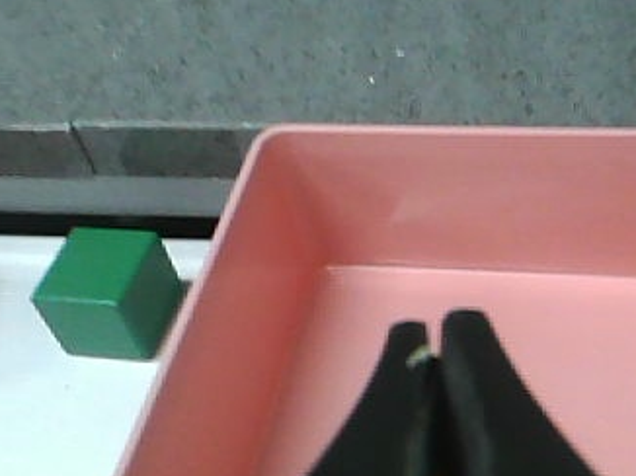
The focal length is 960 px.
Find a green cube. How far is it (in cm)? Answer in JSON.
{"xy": [110, 295], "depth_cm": 47.8}
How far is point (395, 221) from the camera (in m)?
0.498
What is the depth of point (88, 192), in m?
0.547
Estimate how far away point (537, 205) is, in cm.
47.5
